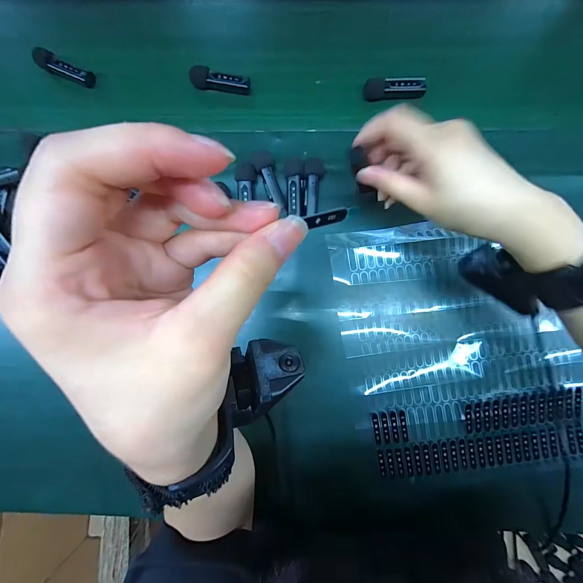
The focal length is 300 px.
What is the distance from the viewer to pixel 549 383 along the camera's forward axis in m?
0.29

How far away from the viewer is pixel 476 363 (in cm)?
29.8

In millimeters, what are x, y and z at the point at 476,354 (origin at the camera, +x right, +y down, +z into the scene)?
(186, 64, 299)

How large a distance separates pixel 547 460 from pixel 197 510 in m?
0.33

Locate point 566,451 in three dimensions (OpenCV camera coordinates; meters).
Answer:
(0.273, 0.158, 0.294)

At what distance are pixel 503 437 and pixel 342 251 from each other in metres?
0.24

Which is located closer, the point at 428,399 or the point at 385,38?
the point at 428,399

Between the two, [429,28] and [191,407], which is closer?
[191,407]

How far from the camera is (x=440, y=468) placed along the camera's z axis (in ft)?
0.97

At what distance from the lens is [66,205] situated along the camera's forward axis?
0.07 metres

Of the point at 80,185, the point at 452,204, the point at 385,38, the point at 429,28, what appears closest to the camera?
the point at 80,185

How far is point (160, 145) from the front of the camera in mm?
70

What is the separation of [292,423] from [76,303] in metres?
0.28

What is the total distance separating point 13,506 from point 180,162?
2.806 ft

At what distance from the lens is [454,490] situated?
0.958 feet

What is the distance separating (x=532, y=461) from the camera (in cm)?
29.4

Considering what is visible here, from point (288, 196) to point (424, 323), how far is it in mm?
191

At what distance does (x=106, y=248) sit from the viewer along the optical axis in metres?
0.08

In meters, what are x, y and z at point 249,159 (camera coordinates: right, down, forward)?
(-0.042, -0.131, 0.295)

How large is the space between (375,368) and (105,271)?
271 millimetres

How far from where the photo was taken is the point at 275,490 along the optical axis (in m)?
0.30

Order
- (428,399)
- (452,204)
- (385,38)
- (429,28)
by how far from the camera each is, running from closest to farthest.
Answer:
(452,204) → (428,399) → (429,28) → (385,38)
